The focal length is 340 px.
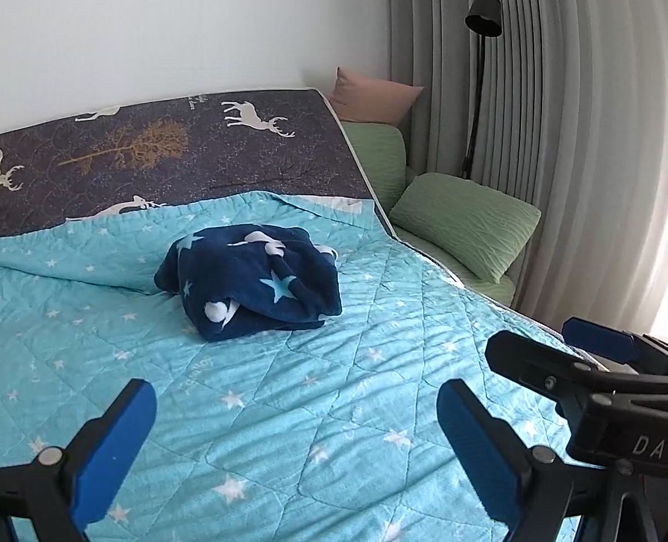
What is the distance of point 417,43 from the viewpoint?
120.5 centimetres

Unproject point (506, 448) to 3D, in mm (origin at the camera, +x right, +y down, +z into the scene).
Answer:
(43, 42, 68)

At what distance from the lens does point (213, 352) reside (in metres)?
0.35

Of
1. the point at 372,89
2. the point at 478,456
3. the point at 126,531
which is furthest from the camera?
the point at 372,89

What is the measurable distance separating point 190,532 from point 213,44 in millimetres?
1430

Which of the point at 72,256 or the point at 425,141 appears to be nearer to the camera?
the point at 72,256

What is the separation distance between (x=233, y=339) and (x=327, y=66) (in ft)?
4.36

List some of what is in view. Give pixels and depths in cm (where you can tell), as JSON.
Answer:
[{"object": "grey curtain", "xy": [588, 131]}, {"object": "bed", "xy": [310, 492], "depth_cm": 20.7}]

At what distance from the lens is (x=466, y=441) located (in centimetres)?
8.3

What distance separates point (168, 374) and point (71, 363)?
0.14 m

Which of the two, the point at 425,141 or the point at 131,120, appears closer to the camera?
the point at 131,120

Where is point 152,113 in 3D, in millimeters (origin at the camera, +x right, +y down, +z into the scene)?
(-611, -560, 973)

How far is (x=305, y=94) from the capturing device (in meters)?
1.22

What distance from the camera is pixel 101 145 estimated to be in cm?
85.8

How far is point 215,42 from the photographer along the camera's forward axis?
105.2 centimetres

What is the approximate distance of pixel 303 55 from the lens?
1.23 metres

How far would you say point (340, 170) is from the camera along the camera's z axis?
110.4cm

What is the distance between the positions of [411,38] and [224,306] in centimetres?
147.9
